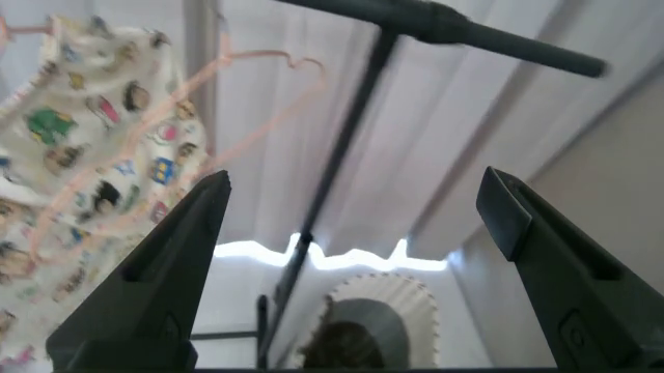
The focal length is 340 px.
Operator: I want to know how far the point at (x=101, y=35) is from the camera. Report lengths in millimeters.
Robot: That's 355 millimeters.
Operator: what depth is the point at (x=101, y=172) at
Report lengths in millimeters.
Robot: Its depth is about 394 millimeters.
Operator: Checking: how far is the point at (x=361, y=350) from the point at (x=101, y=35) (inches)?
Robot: I'd say 42.8 inches.
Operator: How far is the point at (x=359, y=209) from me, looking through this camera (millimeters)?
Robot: It's roughly 1265 millimeters from the lens.
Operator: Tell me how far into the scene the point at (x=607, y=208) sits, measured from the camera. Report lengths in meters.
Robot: Maybe 1.009 meters.
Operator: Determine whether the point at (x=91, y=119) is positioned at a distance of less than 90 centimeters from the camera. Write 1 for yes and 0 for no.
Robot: 1
